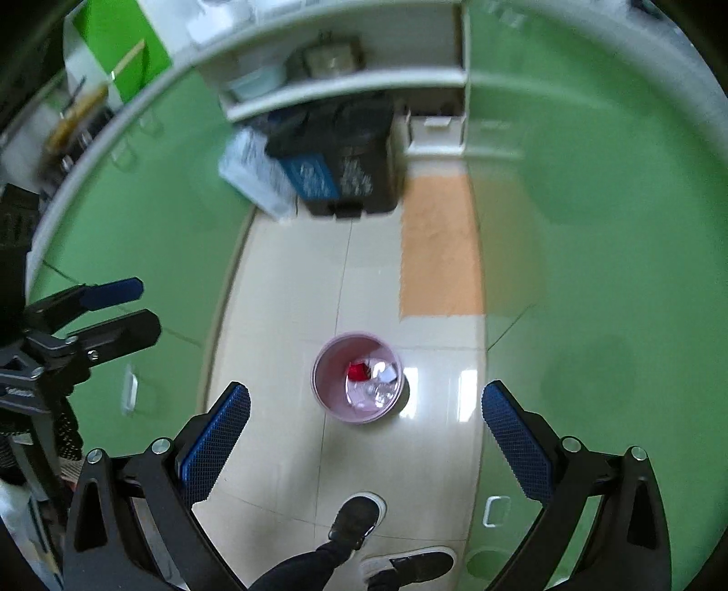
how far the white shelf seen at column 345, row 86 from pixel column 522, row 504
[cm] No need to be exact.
121 cm
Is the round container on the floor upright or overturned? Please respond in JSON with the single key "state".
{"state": "upright"}
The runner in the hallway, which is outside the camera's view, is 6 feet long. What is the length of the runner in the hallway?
6 feet
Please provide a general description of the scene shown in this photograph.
The photograph looks down on a narrow, kitchen-like space with a glossy pale tiled floor and green cabinet fronts on both sides. A pinkish round container holding a few small items rests on the floor, while a black bin stands beneath a white shelf at the far end. A person's dark shoes are visible near the bottom, and black gripper parts with dark blue pads extend into view from the edges.
